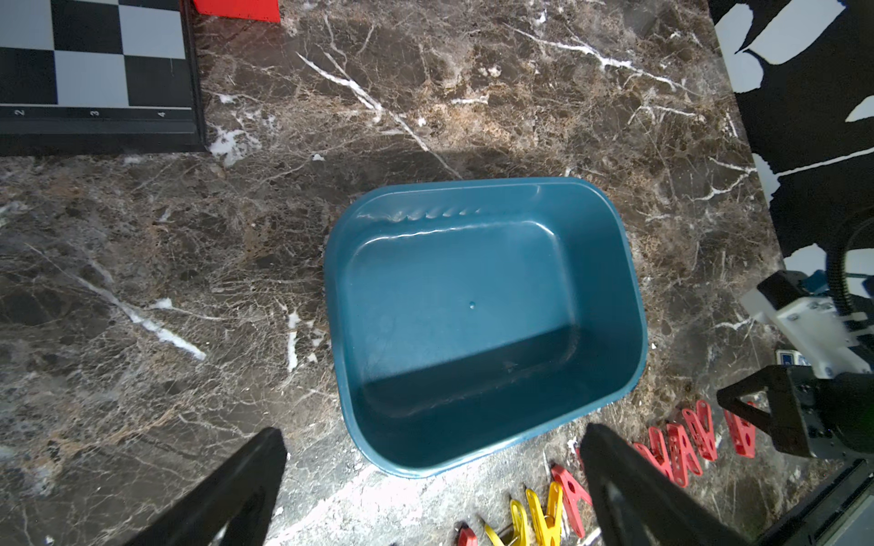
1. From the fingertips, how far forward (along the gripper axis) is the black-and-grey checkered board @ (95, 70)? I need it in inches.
In the gripper's forward direction, the gap from the tips to the black-and-grey checkered board @ (95, 70) measures 5.8in.
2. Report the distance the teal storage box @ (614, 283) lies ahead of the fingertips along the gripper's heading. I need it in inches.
The axial distance from the jaws to the teal storage box @ (614, 283) is 6.7in.
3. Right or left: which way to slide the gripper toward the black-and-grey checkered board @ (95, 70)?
The lateral correction needed for the black-and-grey checkered board @ (95, 70) is to the left.
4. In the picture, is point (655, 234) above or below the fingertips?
In the picture, point (655, 234) is above the fingertips.
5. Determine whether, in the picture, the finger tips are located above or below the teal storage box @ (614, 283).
The finger tips appear below the teal storage box @ (614, 283) in the picture.
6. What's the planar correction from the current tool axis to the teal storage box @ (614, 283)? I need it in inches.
In the end effector's frame, pointing the fingers straight at the teal storage box @ (614, 283) calls for a shift of 6.4in right and 1.8in down.
